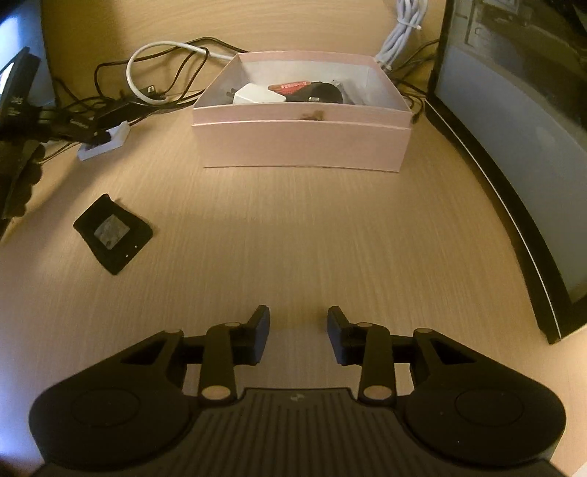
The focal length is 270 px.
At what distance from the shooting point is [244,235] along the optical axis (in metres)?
0.21

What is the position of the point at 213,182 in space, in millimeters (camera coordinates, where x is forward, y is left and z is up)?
(245, 79, 62)

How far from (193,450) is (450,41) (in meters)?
0.43

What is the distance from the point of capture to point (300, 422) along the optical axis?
0.160ft

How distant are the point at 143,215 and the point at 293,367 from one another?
0.18m

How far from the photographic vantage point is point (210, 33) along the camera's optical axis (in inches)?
12.27

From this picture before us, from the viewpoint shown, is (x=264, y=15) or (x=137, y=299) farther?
(x=264, y=15)

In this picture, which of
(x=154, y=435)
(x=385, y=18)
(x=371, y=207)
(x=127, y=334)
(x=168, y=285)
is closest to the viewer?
(x=154, y=435)

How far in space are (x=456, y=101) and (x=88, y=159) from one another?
0.50 meters

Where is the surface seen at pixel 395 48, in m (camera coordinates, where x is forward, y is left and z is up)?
(0.305, -0.143, 0.293)

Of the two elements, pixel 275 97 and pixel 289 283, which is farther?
pixel 275 97

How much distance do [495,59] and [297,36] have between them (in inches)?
11.10

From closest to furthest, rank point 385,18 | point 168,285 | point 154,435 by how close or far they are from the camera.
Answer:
1. point 154,435
2. point 168,285
3. point 385,18

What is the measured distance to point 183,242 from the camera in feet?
0.67

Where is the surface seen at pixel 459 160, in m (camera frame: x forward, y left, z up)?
(0.280, -0.195, 0.107)

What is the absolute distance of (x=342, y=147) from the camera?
238 mm

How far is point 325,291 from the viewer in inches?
7.10

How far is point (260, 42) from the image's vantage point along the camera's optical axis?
0.33m

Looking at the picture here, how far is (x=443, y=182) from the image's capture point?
0.825ft

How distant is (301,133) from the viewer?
0.748ft

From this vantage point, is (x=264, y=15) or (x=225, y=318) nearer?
(x=225, y=318)

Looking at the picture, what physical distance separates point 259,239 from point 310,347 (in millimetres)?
89

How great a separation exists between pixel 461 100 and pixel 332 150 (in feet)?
0.64
